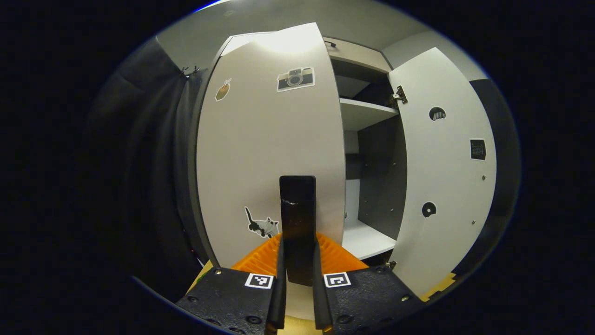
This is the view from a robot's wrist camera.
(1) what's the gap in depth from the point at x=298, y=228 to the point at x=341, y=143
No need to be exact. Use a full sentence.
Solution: Depth-wise, the point at x=341, y=143 exceeds the point at x=298, y=228 by 5 cm.
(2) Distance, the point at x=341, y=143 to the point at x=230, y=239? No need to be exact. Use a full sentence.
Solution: The straight-line distance between the point at x=341, y=143 and the point at x=230, y=239 is 24 cm.
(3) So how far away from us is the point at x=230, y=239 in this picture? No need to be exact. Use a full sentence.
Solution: In this image, the depth of the point at x=230, y=239 is roughly 21 cm.
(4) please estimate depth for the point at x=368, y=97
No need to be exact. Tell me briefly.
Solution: The point at x=368, y=97 is at a depth of 44 cm.
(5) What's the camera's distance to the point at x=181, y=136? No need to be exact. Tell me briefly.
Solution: The scene depth at the point at x=181, y=136 is 58 cm.
